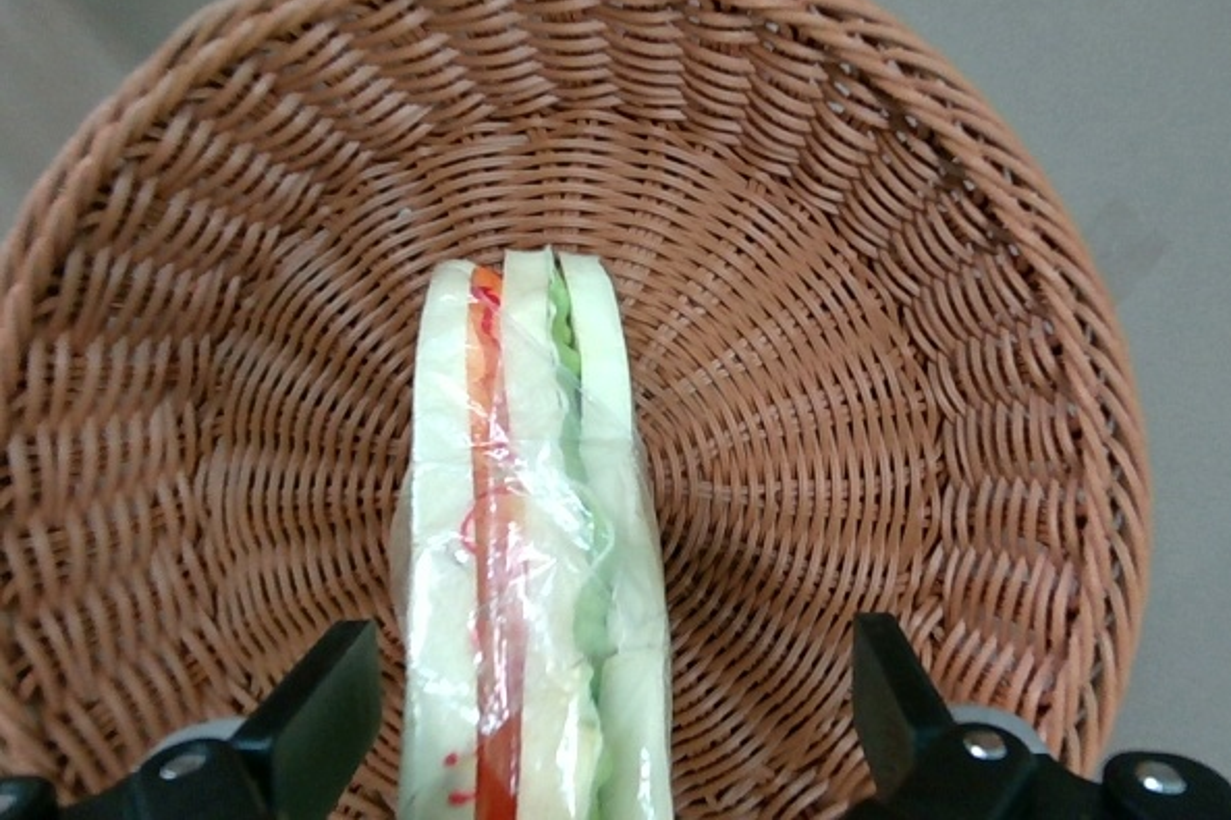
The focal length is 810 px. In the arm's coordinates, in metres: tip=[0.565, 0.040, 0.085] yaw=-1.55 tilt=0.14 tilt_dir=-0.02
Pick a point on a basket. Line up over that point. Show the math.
Basket: pixel (872, 239)
Spot straight below the gripper: (610, 591)
Error right in the image ≈ 0.072 m
Error up in the image ≈ 0.078 m
Image right, in the arm's axes = (cos(yaw), sin(yaw)) = (cos(-1.55), sin(-1.55)) = (0.021, -1.000)
Image up, in the arm's axes = (-sin(yaw), cos(yaw)) = (1.000, 0.021)
Move = error right × image right + error up × image up = 0.072 × (0.021, -1.000) + 0.078 × (1.000, 0.021) = (0.080, -0.070) m
Target = tip + move = (0.565, 0.040) + (0.080, -0.070) = (0.645, -0.030) m
Length of the move = √(0.080² + (-0.070)²) = 0.106 m
Lined up before moving (within 0.02 m)? 0.106 ≥ 0.02, so no
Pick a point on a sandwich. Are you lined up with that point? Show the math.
Sandwich: pixel (538, 551)
Spot straight below the gripper: (610, 591)
Error right in the image ≈ -0.014 m
Error up in the image ≈ 0.010 m
Image right, in the arm's axes = (cos(yaw), sin(yaw)) = (cos(-1.55), sin(-1.55)) = (0.021, -1.000)
Image up, in the arm's axes = (-sin(yaw), cos(yaw)) = (1.000, 0.021)
Move = error right × image right + error up × image up = -0.014 × (0.021, -1.000) + 0.010 × (1.000, 0.021) = (0.010, 0.014) m
Target = tip + move = (0.565, 0.040) + (0.010, 0.014) = (0.575, 0.054) m
Length of the move = √(0.010² + 0.014²) = 0.017 m
Lined up (within 0.02 m)? 0.017 < 0.02, so yes
